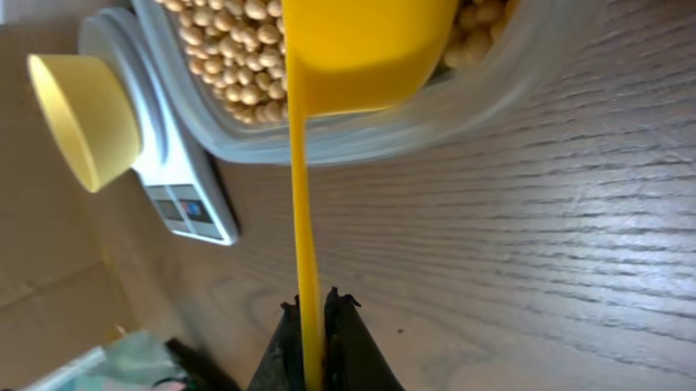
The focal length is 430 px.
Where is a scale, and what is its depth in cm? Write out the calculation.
Location: (173, 168)
Edge pixels: (93, 16), (212, 242)
Size in the image = √((212 - 93)² + (242 - 16)²) = 255 px
Actual size ≈ 21.1 cm
Distance = focal length × actual size / size in the image = 430 × 21.1 / 255 = 35.6 cm
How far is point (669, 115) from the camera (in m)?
0.114
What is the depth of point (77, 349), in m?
1.055
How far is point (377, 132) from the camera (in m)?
0.103
